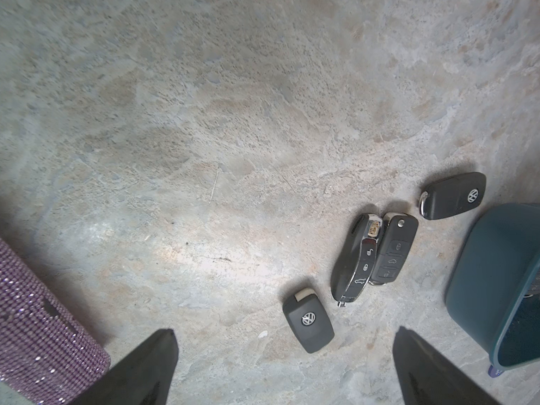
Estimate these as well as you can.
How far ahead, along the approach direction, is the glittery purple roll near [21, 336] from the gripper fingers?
0.016 m.
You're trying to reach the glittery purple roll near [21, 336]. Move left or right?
Left.
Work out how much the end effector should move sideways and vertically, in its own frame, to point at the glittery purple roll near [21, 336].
Left by 0.134 m, then down by 0.022 m.
